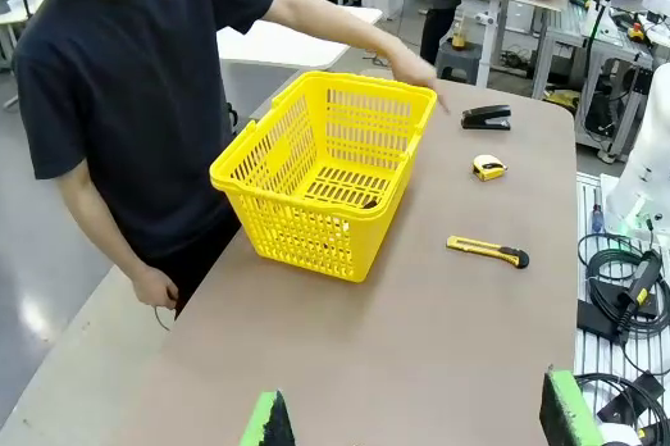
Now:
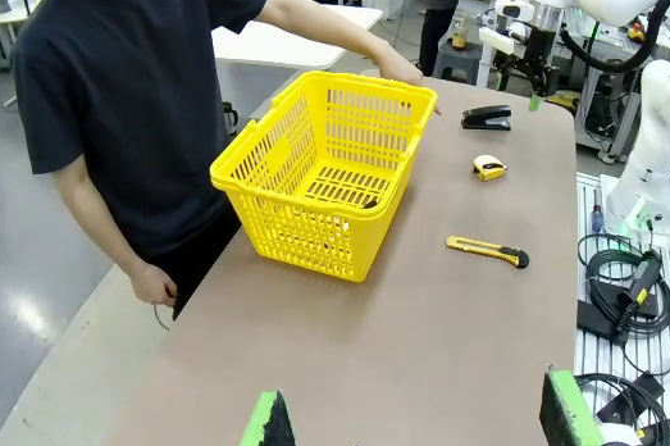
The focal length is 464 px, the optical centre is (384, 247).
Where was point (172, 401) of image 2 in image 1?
[172, 402]
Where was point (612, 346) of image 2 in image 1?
[613, 346]
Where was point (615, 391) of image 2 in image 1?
[615, 391]
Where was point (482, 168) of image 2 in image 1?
[482, 168]
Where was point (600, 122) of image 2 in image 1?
[600, 121]
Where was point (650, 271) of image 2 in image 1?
[650, 270]
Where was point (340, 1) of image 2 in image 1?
[339, 1]
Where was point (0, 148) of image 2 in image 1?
[0, 148]
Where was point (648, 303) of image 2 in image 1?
[649, 302]
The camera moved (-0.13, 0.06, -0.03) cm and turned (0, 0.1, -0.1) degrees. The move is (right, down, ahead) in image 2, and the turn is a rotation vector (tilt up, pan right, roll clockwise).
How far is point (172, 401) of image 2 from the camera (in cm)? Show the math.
Same point in image 1: (172, 402)
Lens distortion: too large to triangulate
Depth ≈ 57.4 cm
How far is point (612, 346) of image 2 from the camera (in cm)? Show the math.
Same point in image 1: (613, 346)
Lens distortion: too large to triangulate
Depth ≈ 82.4 cm
